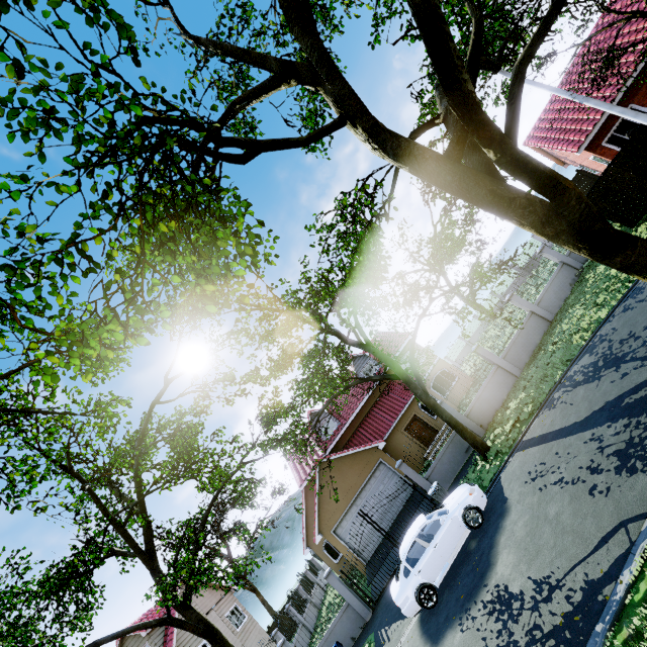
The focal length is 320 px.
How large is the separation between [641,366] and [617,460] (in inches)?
109

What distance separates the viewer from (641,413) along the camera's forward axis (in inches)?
275

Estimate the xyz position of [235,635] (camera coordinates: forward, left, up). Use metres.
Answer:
(22.36, 6.11, -21.56)

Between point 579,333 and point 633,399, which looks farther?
point 579,333

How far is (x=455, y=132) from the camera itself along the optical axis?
4.21 metres

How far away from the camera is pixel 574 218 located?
12.6 feet

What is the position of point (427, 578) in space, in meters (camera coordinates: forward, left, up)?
(10.12, -3.24, -7.98)

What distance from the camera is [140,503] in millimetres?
13711

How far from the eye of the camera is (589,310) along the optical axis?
13.1 meters

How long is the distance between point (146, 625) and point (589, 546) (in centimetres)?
1401

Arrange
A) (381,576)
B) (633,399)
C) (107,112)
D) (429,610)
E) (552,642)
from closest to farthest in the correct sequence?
(107,112) → (552,642) → (633,399) → (429,610) → (381,576)

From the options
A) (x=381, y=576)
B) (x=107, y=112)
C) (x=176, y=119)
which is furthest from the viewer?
(x=381, y=576)

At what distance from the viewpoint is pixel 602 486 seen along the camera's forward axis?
6.70m

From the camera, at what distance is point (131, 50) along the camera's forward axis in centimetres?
318

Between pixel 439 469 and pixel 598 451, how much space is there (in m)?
9.35

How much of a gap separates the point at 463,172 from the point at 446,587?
11.8 m

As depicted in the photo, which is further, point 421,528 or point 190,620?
point 190,620

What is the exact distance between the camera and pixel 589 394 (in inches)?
369

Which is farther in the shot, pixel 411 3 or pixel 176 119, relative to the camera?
pixel 176 119

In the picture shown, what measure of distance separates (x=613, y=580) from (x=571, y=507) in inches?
80.8

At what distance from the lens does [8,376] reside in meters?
8.25

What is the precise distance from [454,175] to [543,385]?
478 inches

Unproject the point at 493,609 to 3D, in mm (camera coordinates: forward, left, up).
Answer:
(7359, -3875, -6497)
